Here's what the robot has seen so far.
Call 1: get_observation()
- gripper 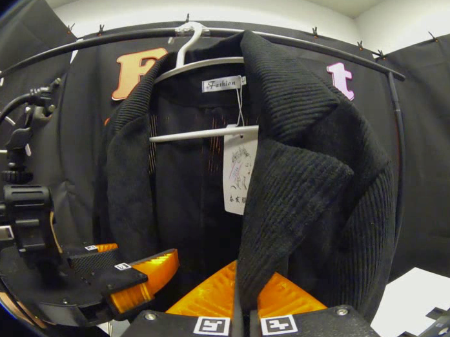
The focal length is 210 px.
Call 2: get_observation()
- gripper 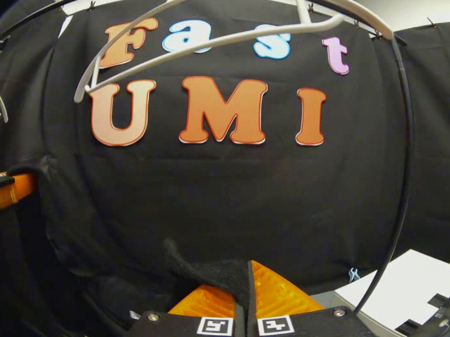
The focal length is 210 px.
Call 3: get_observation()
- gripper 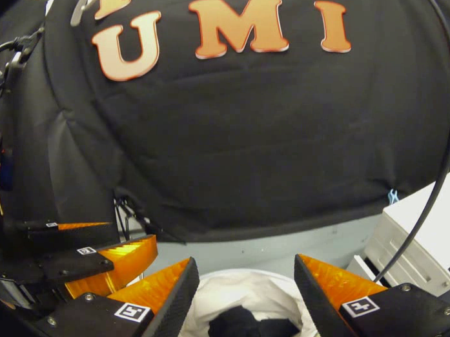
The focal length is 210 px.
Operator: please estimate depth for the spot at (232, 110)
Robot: Approximately 0.806 m
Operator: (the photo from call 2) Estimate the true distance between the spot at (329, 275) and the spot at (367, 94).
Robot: Approximately 1.407 m
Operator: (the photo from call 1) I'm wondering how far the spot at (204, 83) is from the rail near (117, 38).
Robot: Approximately 0.197 m
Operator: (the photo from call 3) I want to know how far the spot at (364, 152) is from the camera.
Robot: Approximately 0.898 m
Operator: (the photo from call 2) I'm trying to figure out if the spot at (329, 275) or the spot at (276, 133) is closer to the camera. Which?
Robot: The spot at (276, 133)
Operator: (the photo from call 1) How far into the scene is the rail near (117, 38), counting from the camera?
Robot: Approximately 0.240 m
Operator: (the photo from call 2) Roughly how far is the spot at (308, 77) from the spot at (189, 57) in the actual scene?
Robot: Approximately 0.636 m
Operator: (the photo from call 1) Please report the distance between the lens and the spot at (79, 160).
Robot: Approximately 0.879 m
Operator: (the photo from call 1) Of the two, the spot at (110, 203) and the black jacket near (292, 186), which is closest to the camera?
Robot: The black jacket near (292, 186)
